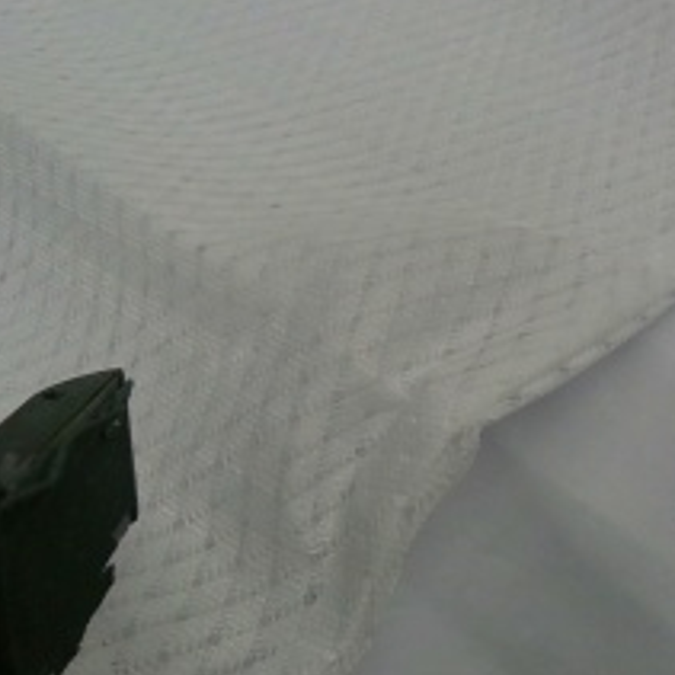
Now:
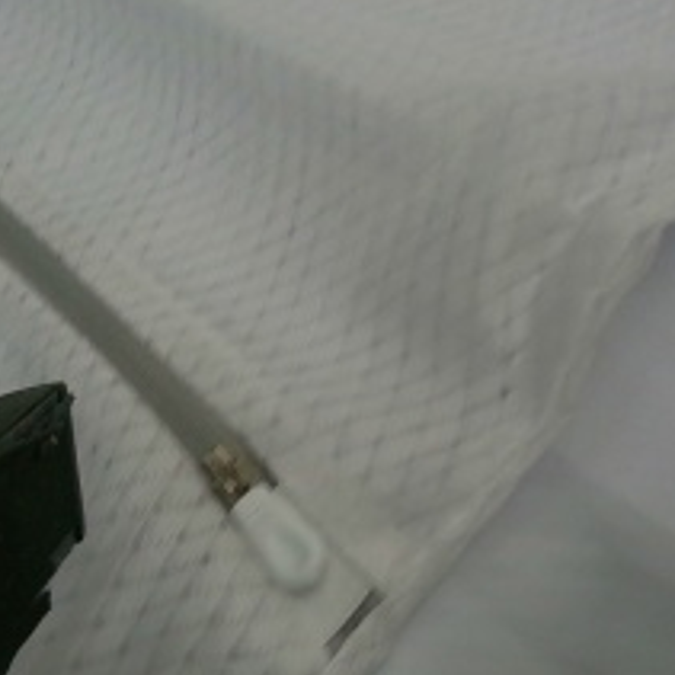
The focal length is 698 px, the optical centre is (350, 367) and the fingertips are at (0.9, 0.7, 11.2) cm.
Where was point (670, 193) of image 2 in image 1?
[498, 380]
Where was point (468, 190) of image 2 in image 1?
[286, 359]
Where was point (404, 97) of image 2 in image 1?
[226, 243]
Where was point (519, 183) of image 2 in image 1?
[341, 356]
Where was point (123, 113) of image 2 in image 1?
out of view
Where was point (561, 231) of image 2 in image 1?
[383, 414]
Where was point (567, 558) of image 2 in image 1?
out of view
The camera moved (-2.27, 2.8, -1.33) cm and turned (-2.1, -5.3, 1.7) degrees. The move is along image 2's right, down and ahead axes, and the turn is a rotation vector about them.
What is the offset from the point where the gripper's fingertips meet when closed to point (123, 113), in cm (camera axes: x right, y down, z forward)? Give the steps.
Match in image 1: out of view, so can't triangulate
Depth by eye ≈ 18.0 cm
Right of the camera = (x - centre x) * depth / focal length = (123 - 350) * 18.0 / 698 = -5.9 cm
Down from the camera = (y - centre y) * depth / focal length = (113 - 367) * 18.0 / 698 = -6.6 cm
From the fingertips = (right, down, depth) - fingertips = (-5.9, -6.6, 18.0) - (0.9, 0.7, 11.2) = (-6.8, -7.3, 6.8) cm
Between the fingers? no
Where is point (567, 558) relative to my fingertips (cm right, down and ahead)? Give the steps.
Match in image 1: out of view, so can't triangulate
Depth by eye ≈ 12.5 cm
Right of the camera = (x - centre x) * depth / focal length = (567 - 350) * 12.5 / 698 = 3.9 cm
Down from the camera = (y - centre y) * depth / focal length = (558 - 367) * 12.5 / 698 = 3.4 cm
From the fingertips = (right, down, depth) - fingertips = (3.9, 3.4, 12.5) - (0.9, 0.7, 11.2) = (3.0, 2.7, 1.3) cm
Between the fingers? no
